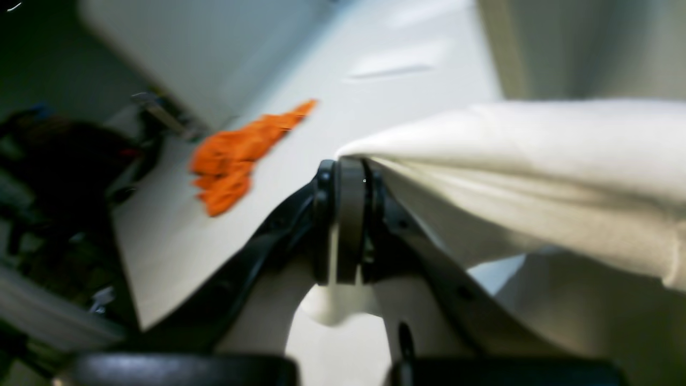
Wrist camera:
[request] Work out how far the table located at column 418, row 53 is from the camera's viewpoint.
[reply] The camera is 58.6 centimetres from the table located at column 418, row 53.
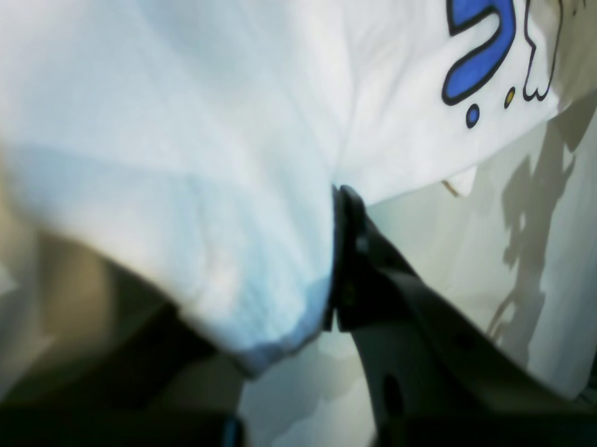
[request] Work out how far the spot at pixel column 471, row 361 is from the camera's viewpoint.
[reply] The camera is 5.8 centimetres from the spot at pixel column 471, row 361.
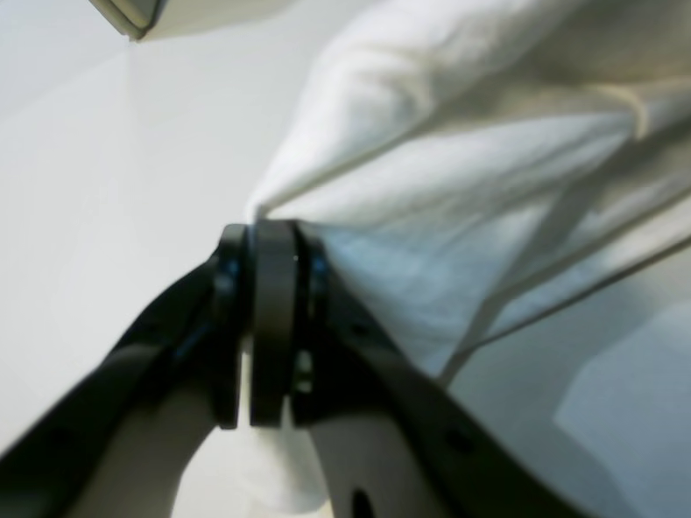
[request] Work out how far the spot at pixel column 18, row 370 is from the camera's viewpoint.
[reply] The camera is 26.4 centimetres from the spot at pixel column 18, row 370.
